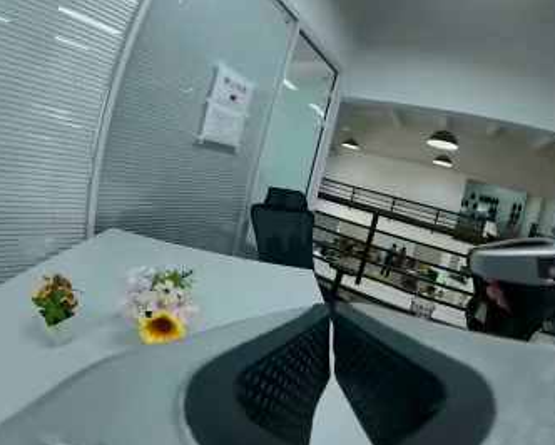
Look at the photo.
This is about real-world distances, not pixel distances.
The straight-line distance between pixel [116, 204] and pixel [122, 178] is 0.14 m.
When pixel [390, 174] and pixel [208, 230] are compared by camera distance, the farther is pixel [390, 174].
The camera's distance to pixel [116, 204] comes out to 1.23 m.
